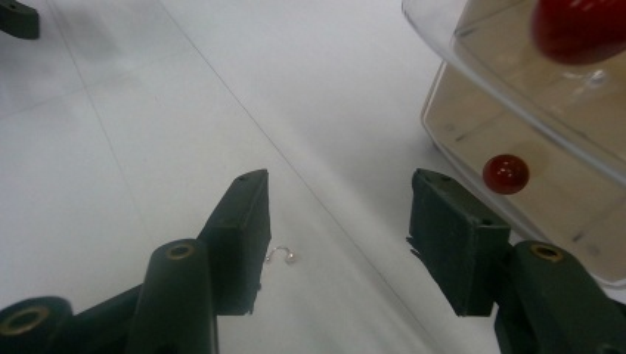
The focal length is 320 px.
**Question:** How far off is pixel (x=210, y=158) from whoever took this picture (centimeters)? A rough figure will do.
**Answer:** 21 cm

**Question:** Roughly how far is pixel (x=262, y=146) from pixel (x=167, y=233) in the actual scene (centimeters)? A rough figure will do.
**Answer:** 8 cm

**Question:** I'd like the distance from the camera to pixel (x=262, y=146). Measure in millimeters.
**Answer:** 217 mm

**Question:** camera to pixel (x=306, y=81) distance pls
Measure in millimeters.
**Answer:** 253 mm

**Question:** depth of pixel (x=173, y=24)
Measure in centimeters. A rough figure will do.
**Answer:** 30 cm

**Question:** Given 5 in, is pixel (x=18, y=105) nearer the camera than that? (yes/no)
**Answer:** No

